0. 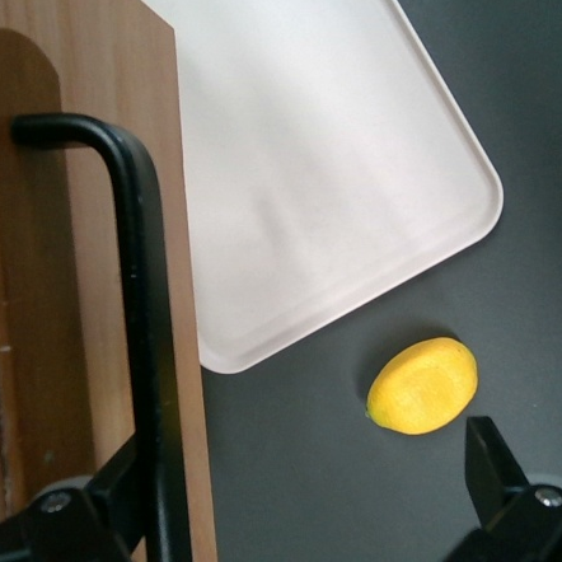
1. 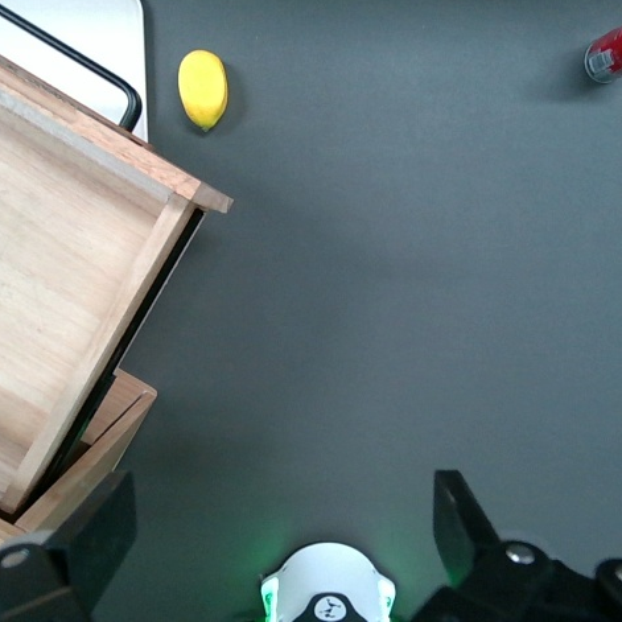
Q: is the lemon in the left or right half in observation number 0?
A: right
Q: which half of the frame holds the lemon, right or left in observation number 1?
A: left
